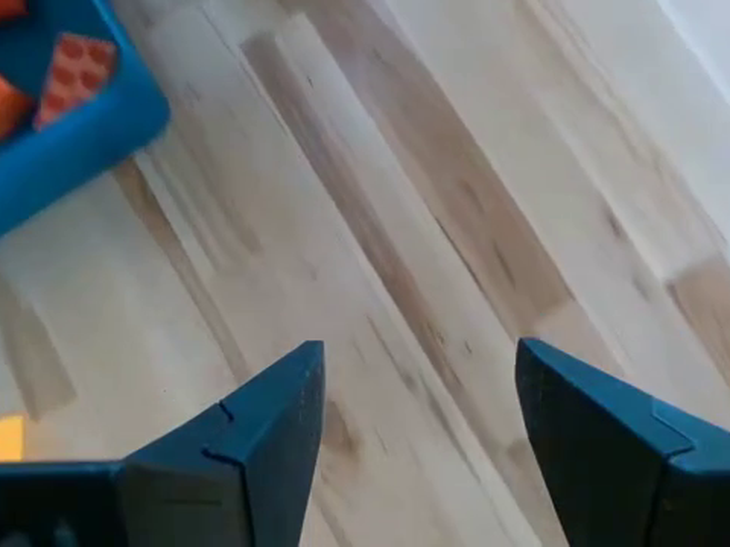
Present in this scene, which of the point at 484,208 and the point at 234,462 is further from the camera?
the point at 484,208

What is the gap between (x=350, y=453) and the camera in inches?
10.61

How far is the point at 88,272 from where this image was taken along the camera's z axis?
11.30 inches

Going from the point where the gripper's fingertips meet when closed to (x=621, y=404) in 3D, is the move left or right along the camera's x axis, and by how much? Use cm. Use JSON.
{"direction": "right", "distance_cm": 2.4}

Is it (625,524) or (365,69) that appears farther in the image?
(365,69)

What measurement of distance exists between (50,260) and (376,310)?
0.627 ft

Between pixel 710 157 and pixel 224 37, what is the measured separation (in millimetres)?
291

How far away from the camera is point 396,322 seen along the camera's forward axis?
275mm

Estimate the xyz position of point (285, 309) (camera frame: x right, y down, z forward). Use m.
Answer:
(-0.045, 0.020, 0.279)

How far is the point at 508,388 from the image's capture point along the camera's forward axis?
0.268m

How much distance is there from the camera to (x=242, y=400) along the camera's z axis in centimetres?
7.5

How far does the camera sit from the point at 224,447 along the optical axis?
0.202 feet

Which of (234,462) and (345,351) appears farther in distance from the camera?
(345,351)

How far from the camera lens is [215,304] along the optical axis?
28.1 centimetres

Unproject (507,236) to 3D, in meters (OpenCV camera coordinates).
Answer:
(0.080, -0.021, 0.275)

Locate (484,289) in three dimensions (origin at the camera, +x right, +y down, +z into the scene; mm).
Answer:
(67, 9, 274)

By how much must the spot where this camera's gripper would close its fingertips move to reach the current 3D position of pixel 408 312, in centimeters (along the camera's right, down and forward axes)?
(1.1, 0.3, 16.6)

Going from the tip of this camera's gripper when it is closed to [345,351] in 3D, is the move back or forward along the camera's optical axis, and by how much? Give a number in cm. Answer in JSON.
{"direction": "forward", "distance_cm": 16.6}

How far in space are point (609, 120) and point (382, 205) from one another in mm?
139

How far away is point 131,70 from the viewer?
232 mm

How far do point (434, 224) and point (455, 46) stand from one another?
10.7 centimetres

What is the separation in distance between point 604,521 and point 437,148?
9.35 inches

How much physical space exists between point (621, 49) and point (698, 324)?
0.536 ft

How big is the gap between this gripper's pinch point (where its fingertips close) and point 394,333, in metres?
0.166

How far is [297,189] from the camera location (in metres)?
0.285
